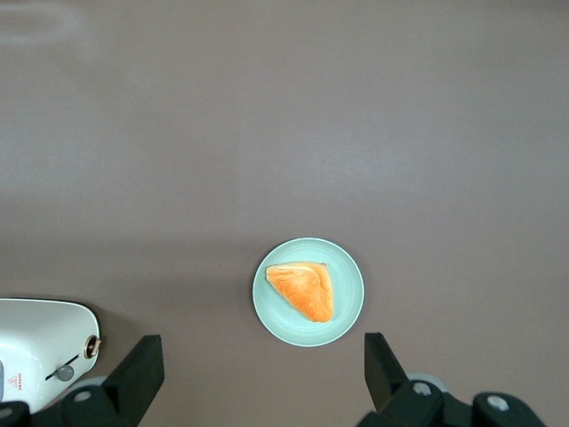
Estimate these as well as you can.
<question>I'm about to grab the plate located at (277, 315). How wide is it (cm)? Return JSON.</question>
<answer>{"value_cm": 20.1}</answer>
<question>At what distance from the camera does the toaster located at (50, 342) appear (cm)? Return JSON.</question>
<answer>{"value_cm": 51.5}</answer>
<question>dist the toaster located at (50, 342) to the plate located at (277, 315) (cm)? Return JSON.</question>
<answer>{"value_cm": 36.1}</answer>
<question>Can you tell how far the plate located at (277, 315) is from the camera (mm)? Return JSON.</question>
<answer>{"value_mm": 628}</answer>
